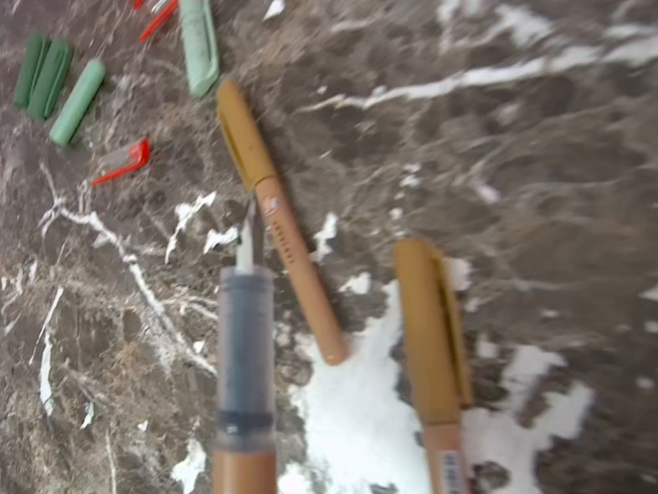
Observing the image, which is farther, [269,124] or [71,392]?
[71,392]

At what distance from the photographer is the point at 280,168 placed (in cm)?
20.3

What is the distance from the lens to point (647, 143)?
0.501 feet

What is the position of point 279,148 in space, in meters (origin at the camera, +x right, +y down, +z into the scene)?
(-0.025, -0.042, 0.206)

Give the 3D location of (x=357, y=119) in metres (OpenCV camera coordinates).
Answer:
(0.010, -0.049, 0.193)

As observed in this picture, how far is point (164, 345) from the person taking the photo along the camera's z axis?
211mm

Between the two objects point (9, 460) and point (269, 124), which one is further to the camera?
point (9, 460)

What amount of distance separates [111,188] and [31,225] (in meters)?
0.09

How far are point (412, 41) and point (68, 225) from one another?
0.23 m

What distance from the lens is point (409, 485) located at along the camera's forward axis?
0.15 metres

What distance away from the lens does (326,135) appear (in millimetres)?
197

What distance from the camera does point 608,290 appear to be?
0.483 feet

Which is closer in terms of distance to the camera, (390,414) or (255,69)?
(390,414)

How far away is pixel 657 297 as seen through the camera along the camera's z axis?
14.3 cm

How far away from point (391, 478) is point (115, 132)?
239 mm

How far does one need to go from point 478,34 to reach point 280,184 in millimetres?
89

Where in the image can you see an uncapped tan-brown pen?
[244,403]

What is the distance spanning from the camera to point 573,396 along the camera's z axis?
144 mm
